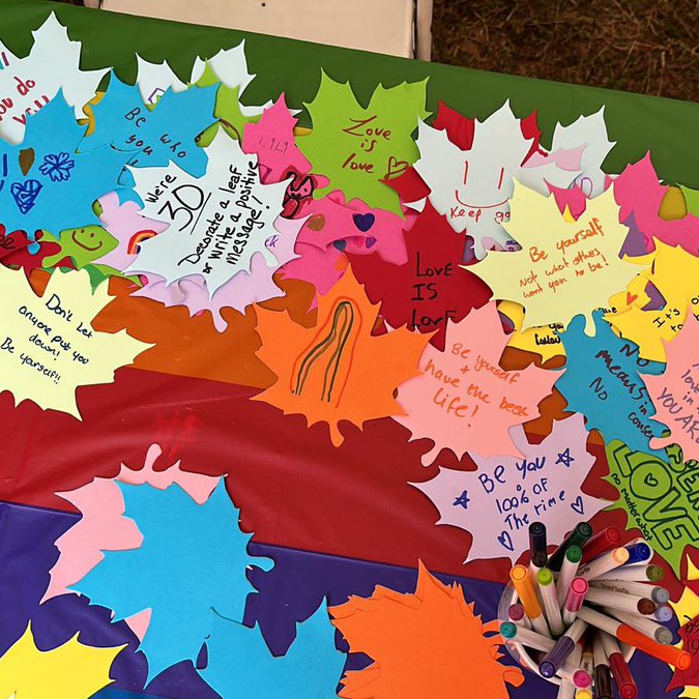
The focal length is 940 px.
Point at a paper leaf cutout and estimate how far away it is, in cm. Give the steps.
Position in the image: (174, 570)
Edge pixels: (147, 681), (216, 488)
Apparent size = sqrt((216 - 147)^2 + (681 - 488)^2) = 205 px
Actual size: about 16.7 cm
Distance from the camera = focal length * actual size / apparent size = 940 * 16.7 / 205 = 76.6 cm
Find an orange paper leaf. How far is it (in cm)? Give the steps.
Position in the image: (336, 360)
Edge pixels: (257, 356), (418, 365)
Apparent size = sqrt((418 - 257)^2 + (365 - 356)^2) = 161 px
Actual size: about 13.8 cm
Distance from the camera = focal length * actual size / apparent size = 940 * 13.8 / 161 = 80.6 cm
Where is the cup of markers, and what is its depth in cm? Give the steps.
Position in the image: (587, 612)
Edge pixels: (518, 564), (687, 667)
Apparent size = sqrt((687 - 518)^2 + (667 - 564)^2) = 198 px
Actual size: about 13.6 cm
Distance from the camera = focal length * actual size / apparent size = 940 * 13.6 / 198 = 64.6 cm
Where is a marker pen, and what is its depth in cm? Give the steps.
Position in the image: (636, 638)
Edge pixels: (580, 611), (690, 666)
Apparent size = sqrt((690 - 580)^2 + (666 - 611)^2) = 123 px
Actual size: about 8.2 cm
Distance from the camera = focal length * actual size / apparent size = 940 * 8.2 / 123 = 62.7 cm
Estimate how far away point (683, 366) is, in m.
0.808
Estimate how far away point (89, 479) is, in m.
0.786
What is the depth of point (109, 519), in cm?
77.2
